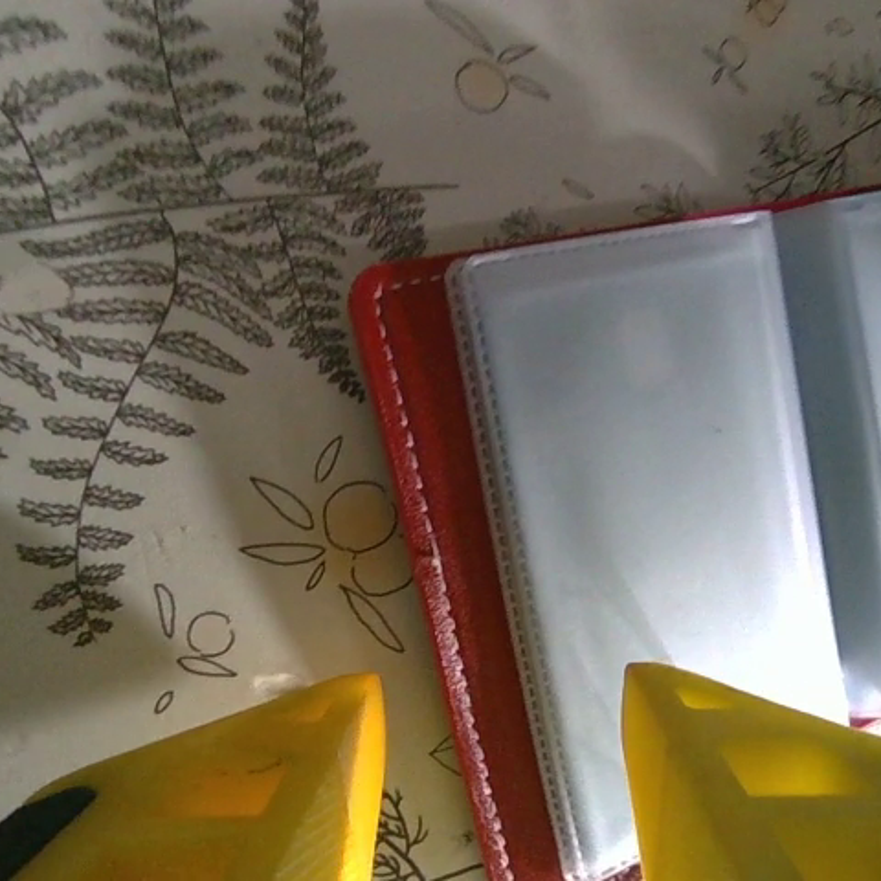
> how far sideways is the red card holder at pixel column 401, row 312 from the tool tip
Best guess: 0.014 metres left.
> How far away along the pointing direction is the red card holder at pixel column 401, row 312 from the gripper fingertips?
The red card holder at pixel column 401, row 312 is 0.023 metres ahead.
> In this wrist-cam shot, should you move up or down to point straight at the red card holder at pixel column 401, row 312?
It has to go up to point at the red card holder at pixel column 401, row 312.
